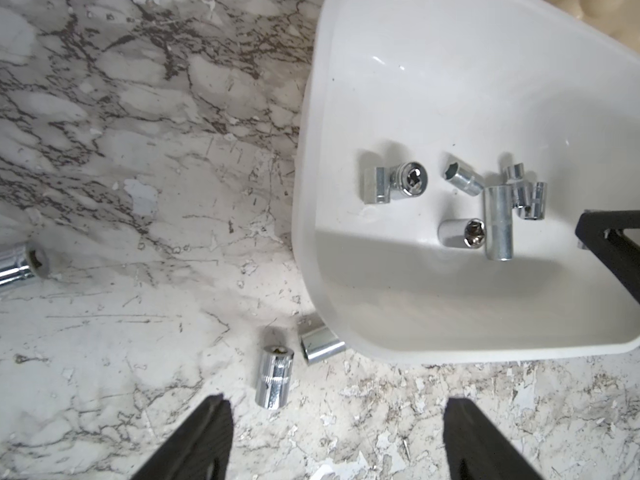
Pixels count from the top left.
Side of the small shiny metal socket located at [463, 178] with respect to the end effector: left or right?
right
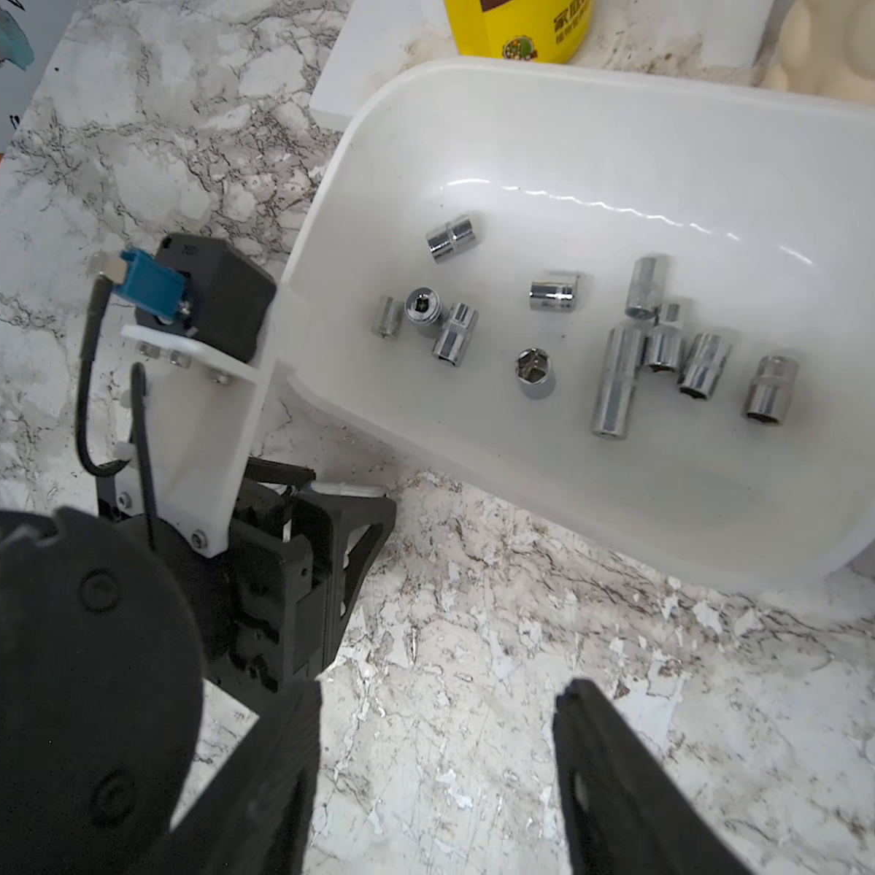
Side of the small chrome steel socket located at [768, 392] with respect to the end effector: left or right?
right
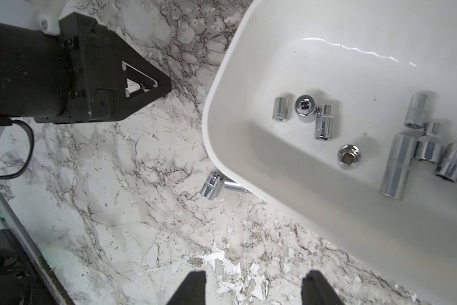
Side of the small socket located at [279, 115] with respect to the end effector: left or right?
right
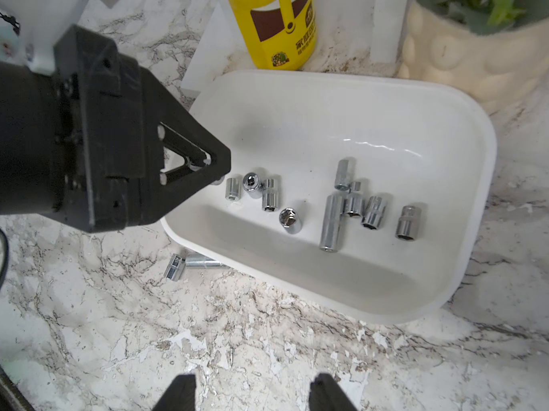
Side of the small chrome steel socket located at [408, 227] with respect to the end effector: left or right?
right
